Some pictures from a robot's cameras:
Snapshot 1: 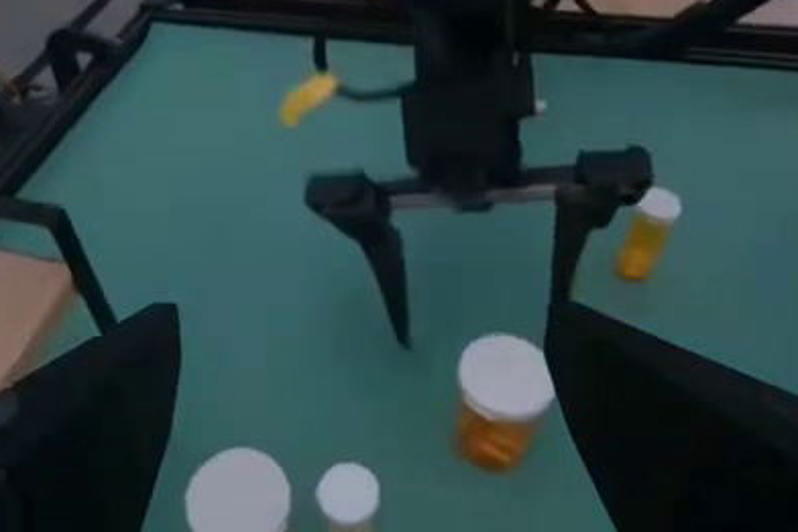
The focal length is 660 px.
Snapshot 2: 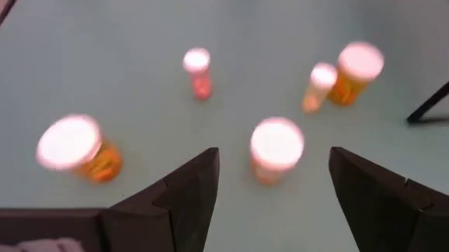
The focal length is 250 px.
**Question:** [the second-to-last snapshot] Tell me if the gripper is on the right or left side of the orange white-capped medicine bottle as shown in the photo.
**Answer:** left

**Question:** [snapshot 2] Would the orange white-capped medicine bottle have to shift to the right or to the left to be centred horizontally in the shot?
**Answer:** right

